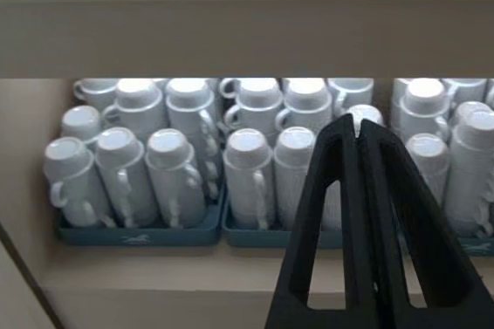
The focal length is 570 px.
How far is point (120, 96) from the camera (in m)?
0.887
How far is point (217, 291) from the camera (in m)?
0.878
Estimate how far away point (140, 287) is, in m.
0.884
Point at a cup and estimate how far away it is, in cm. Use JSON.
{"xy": [122, 170], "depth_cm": 85.5}
